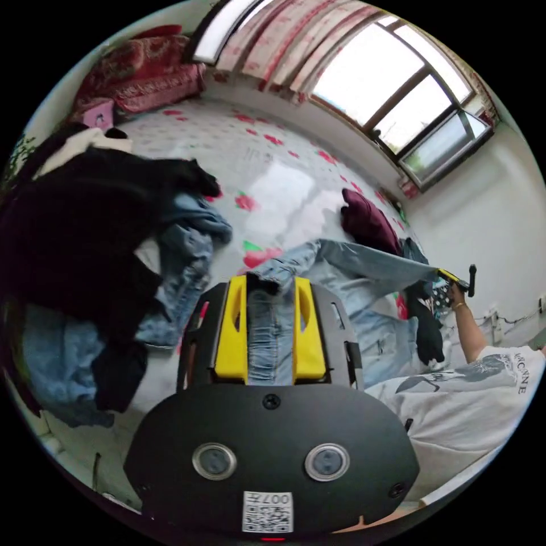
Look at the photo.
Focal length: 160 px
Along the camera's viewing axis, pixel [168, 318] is 22.6 centimetres out.
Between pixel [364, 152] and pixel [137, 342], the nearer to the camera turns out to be pixel [137, 342].
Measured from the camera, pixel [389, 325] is 50.1 centimetres away.
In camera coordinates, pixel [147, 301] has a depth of 20.4 centimetres.
